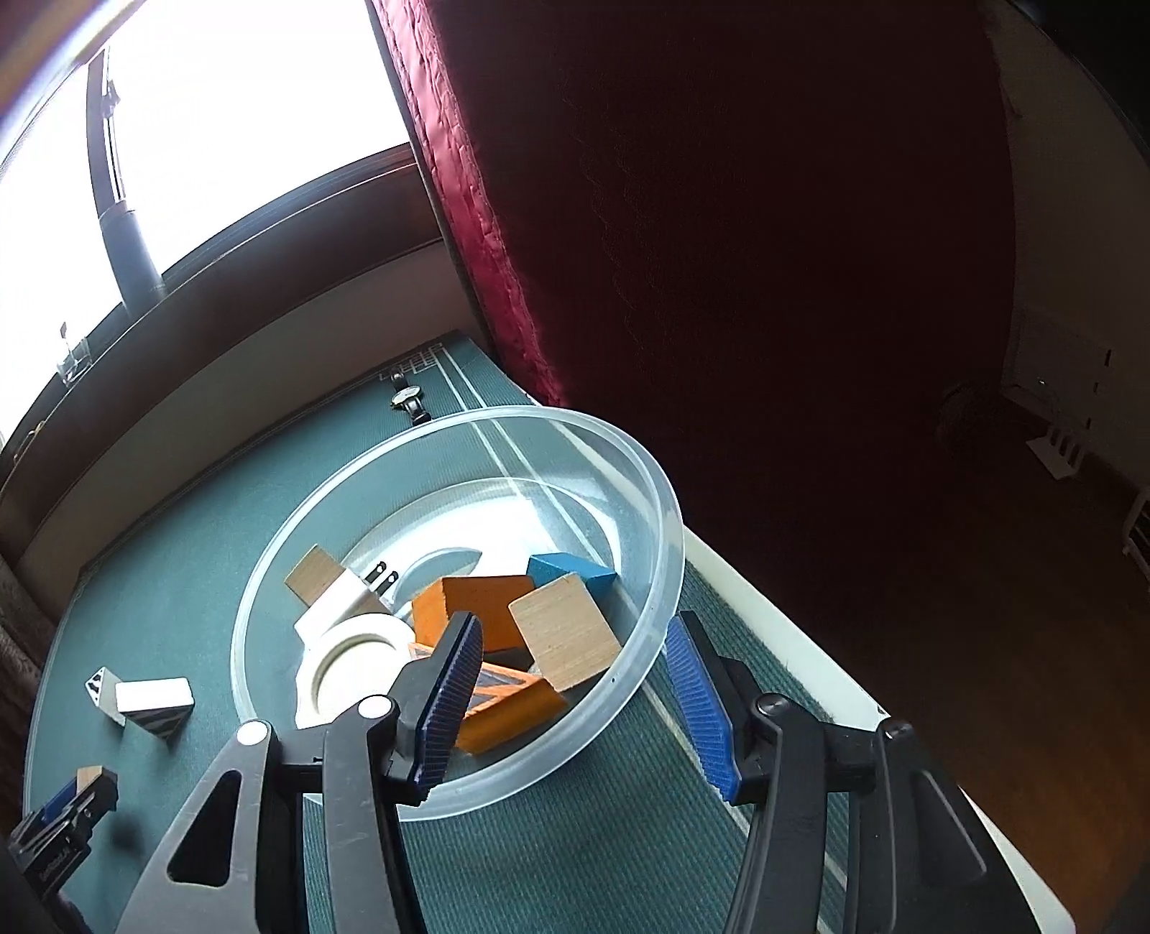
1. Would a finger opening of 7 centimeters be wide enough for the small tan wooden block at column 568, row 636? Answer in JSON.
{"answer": true}
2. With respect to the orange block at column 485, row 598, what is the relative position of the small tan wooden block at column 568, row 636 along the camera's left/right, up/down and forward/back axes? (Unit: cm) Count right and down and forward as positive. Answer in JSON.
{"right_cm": 3.3, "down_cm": 1.2, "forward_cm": -1.0}
